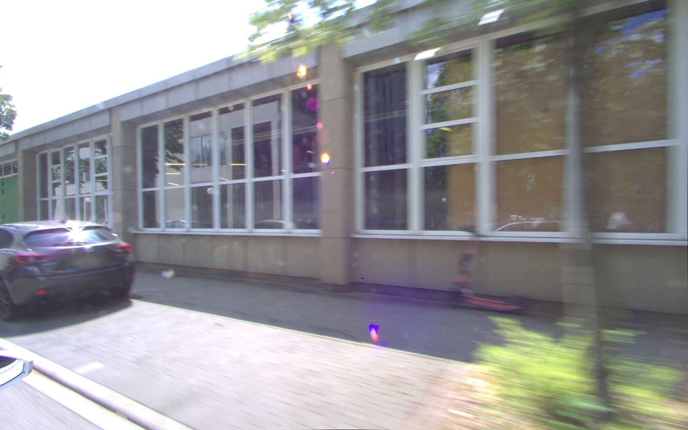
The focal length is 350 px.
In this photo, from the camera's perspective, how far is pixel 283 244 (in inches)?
302

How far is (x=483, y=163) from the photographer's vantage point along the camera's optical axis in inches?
222

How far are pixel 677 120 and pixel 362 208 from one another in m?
4.60

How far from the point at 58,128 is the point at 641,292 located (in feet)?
54.8

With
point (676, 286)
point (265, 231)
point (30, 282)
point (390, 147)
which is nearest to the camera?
point (676, 286)

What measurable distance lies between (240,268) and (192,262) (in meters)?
1.80

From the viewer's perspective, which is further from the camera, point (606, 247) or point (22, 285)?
point (22, 285)

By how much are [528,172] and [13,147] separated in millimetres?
19477

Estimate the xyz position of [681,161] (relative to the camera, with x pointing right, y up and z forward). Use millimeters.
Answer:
(4254, 728, 4445)

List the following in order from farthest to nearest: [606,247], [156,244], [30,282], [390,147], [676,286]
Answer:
[390,147], [156,244], [30,282], [676,286], [606,247]

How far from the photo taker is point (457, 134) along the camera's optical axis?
19.5 feet

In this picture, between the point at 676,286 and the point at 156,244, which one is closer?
the point at 676,286

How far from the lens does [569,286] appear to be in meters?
4.92

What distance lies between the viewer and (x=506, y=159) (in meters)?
5.47

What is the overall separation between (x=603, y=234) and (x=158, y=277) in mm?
9142

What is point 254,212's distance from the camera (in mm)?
8302

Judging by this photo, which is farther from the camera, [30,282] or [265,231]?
[265,231]

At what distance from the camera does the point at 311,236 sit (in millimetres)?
7179

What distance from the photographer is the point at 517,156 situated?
5.40 meters

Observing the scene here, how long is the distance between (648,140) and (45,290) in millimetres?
8715

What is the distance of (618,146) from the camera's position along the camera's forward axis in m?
4.61

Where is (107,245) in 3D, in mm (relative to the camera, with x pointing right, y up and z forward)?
(-3991, -397, 5932)

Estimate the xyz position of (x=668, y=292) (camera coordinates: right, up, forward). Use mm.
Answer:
(4035, -847, 4383)
